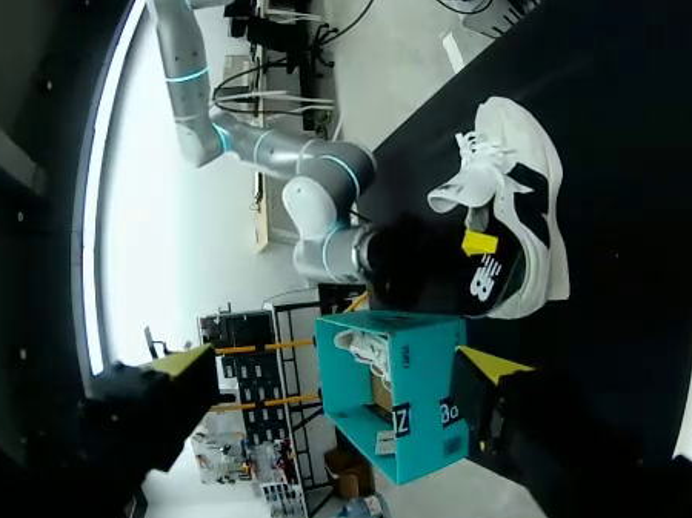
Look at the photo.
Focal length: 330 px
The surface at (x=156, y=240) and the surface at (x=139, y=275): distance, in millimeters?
402 mm

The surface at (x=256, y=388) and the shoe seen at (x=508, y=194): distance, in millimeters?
2847 mm

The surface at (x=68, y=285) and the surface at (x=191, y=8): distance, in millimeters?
3103 mm

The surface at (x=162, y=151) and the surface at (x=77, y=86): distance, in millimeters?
1476 mm

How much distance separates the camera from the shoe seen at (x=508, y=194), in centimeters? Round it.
33 cm

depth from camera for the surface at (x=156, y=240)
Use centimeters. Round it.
285 cm

